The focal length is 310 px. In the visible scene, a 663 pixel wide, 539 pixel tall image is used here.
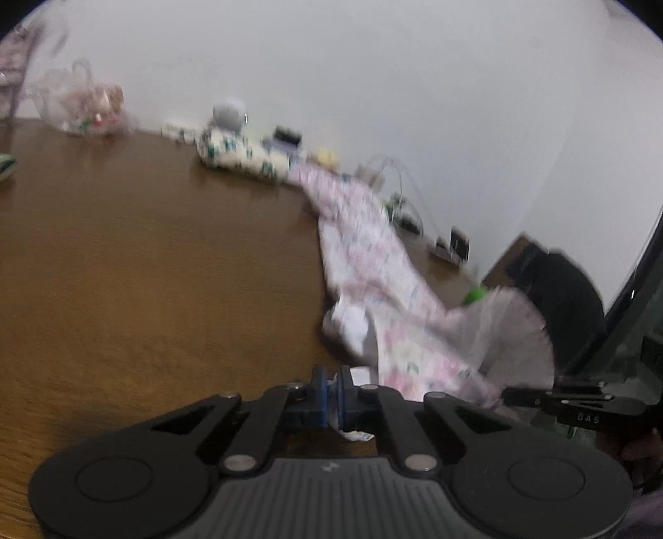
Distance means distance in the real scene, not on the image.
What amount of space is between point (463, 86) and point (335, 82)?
44.0 cm

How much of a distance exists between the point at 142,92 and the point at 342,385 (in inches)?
31.48

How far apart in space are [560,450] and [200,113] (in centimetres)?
82.7

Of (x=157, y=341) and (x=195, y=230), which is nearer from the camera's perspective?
(x=157, y=341)

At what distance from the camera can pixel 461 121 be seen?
83.2cm

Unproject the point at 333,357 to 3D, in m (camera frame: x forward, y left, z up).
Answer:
(0.222, 0.000, -0.041)

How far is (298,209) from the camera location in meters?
0.478

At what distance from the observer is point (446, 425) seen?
7.6 cm

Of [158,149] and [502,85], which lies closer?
[158,149]

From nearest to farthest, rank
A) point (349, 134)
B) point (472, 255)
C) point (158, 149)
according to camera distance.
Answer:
point (158, 149) → point (349, 134) → point (472, 255)

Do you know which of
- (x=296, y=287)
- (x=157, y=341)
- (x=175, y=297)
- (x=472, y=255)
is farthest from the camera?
(x=472, y=255)

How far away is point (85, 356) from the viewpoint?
0.403ft

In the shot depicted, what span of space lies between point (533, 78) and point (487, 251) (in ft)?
2.648

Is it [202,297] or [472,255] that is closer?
[202,297]

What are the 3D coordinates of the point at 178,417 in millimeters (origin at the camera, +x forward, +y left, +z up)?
(77, 45, -34)

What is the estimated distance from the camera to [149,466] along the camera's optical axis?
5.2 centimetres

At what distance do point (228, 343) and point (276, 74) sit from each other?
72.2cm

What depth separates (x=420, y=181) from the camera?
0.932 metres

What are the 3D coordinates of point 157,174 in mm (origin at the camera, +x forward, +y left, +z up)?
(358, 248, 177)

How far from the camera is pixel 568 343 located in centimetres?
71.5

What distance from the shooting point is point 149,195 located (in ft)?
0.969

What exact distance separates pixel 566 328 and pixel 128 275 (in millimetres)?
1003

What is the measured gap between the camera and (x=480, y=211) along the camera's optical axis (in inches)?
43.02
